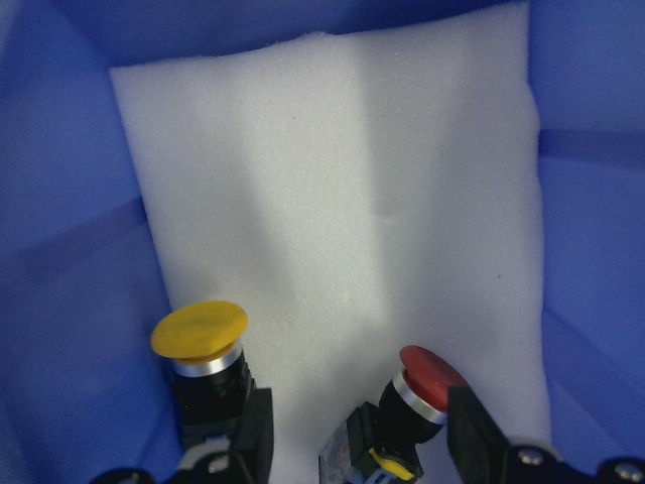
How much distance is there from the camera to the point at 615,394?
0.587 ft

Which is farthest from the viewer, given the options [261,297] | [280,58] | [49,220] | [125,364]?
[261,297]

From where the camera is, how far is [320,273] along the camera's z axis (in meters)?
0.216

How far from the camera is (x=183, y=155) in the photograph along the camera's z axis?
201 millimetres

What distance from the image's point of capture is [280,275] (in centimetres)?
21.6

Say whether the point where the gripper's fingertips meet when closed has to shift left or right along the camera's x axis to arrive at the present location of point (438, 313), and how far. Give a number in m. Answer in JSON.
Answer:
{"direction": "right", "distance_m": 0.043}

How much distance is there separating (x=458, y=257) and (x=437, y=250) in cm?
1.0

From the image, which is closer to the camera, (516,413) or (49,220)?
(49,220)

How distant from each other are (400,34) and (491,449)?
156 mm

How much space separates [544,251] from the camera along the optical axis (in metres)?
0.215

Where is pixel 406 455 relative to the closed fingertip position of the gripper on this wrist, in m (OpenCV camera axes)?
(0.023, 0.033, 0.038)

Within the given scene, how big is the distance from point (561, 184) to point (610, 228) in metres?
0.032

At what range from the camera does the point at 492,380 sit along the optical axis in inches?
9.15

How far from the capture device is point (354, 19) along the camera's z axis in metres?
0.185

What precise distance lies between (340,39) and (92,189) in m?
0.112

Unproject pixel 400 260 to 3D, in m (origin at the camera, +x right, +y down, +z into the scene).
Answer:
(0.035, 0.009, 0.216)

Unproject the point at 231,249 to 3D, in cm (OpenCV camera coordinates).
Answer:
(-4.2, 0.3, 21.2)

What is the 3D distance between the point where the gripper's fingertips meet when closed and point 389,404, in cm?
4.7

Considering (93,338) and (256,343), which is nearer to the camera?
(93,338)

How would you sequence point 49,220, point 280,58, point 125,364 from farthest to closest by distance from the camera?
point 280,58
point 125,364
point 49,220

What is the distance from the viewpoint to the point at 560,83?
18.1 cm

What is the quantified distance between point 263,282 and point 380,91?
99 millimetres

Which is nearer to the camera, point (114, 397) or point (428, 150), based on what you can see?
point (114, 397)

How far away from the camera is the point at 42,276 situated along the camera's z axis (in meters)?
0.132

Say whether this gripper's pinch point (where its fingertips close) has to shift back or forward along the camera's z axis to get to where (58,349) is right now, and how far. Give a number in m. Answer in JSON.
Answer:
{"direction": "back", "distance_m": 0.026}

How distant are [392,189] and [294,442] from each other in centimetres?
13.6

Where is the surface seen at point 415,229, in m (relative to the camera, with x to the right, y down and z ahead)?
(0.041, -0.006, 0.212)
